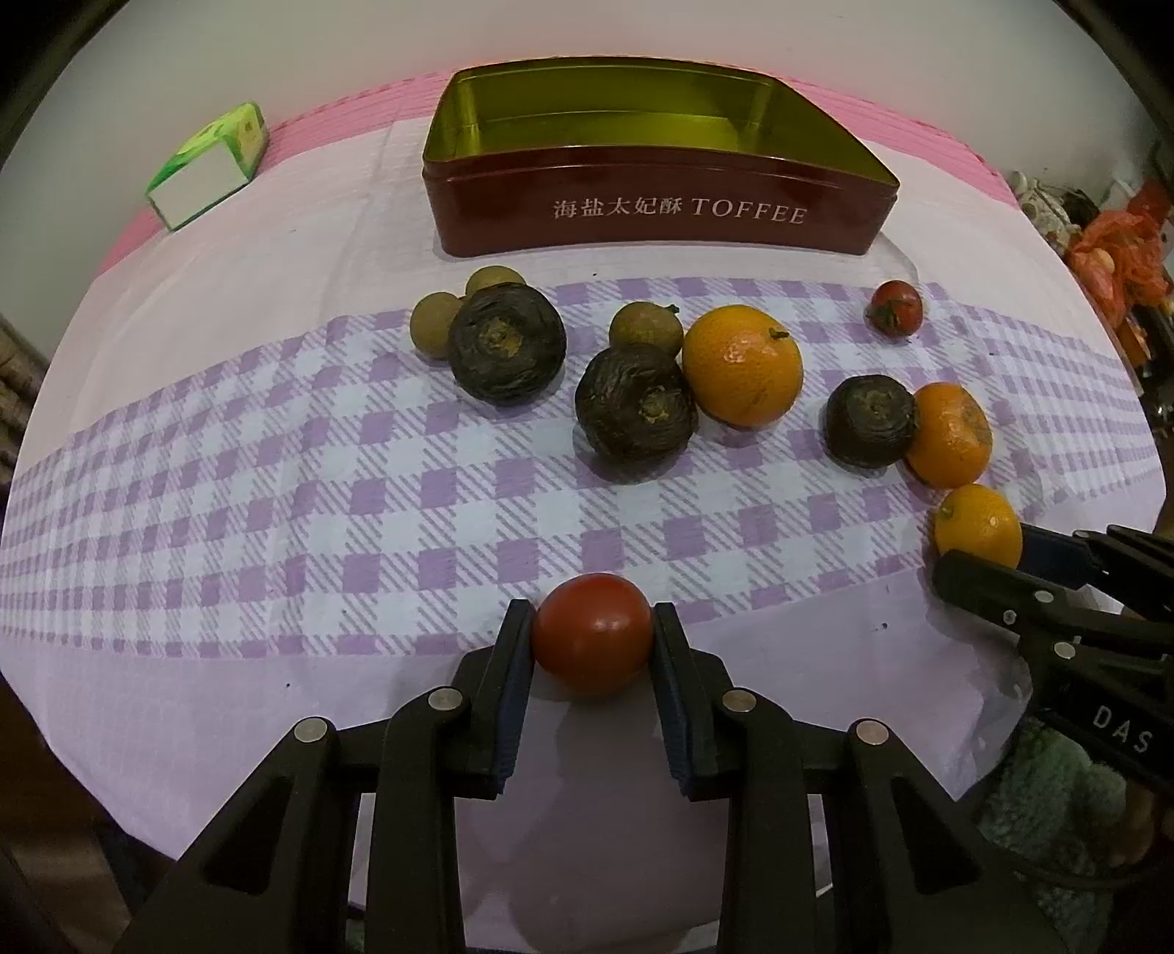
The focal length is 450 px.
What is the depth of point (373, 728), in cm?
7.2
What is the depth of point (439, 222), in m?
0.164
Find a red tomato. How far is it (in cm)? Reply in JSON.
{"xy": [592, 633], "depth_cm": 10.1}
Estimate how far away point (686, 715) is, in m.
0.076
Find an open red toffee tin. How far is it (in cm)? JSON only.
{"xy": [660, 213], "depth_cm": 17.1}
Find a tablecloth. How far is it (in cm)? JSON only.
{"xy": [219, 478], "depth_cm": 14.0}
